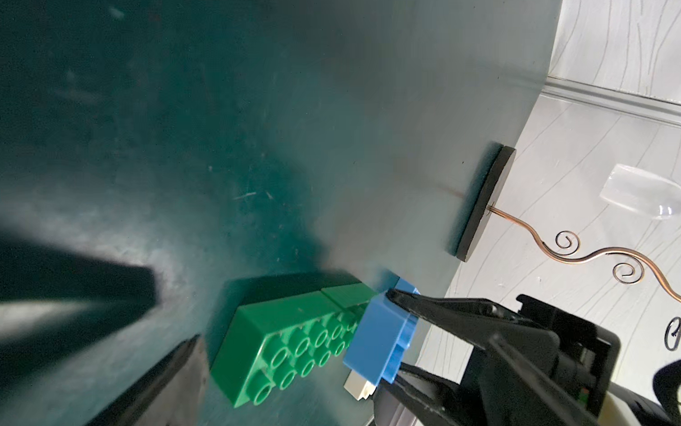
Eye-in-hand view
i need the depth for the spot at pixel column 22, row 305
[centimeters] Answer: 7.1cm
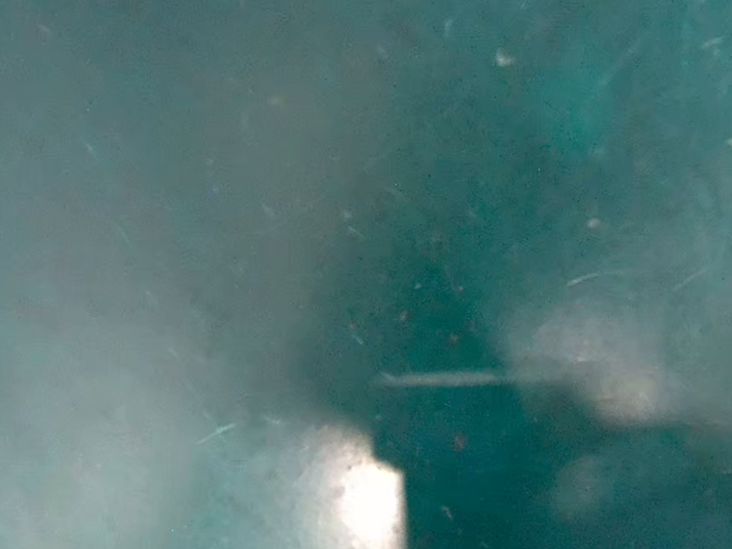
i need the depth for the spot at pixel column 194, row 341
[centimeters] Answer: 11.5cm
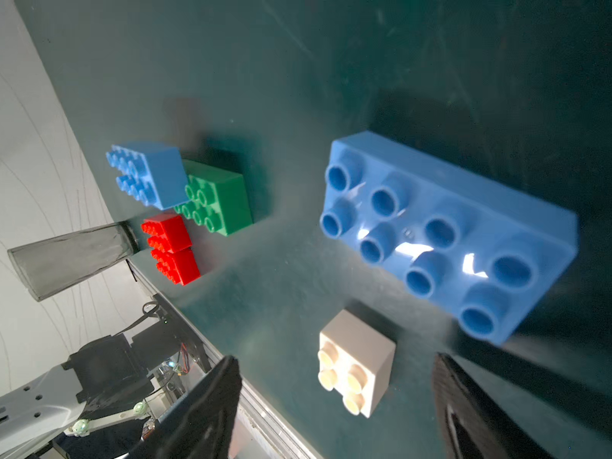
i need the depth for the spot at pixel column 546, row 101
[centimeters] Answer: 5.8cm
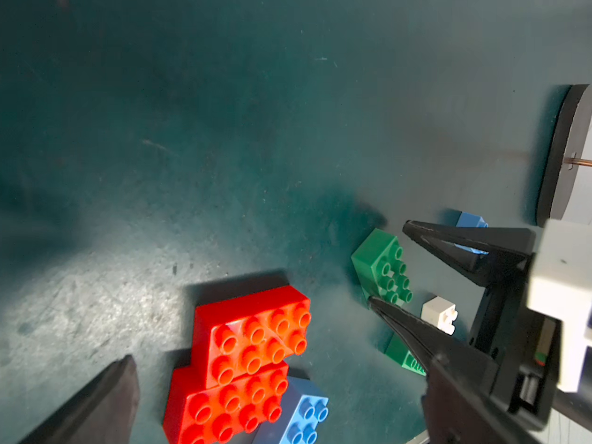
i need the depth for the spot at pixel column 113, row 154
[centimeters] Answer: 11.5cm
